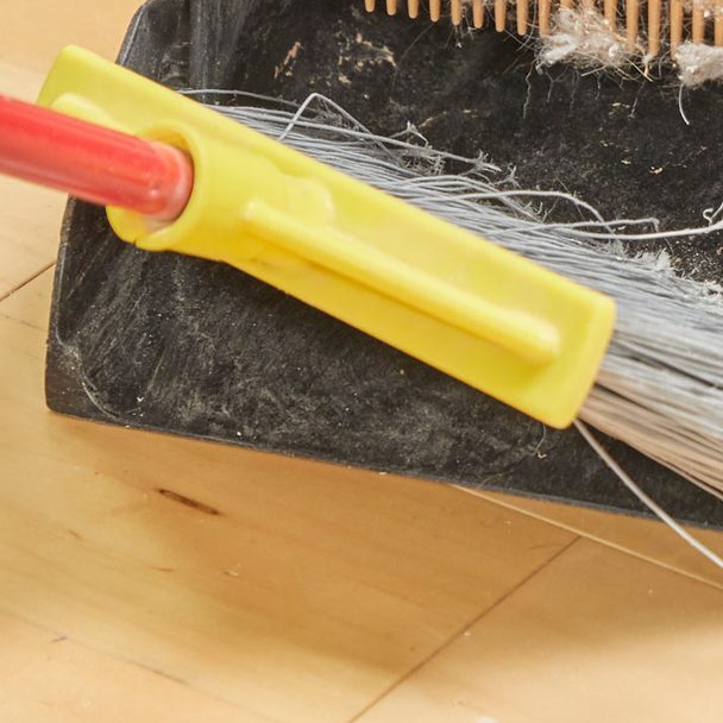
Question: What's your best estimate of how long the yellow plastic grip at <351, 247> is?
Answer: 17.3 centimeters.

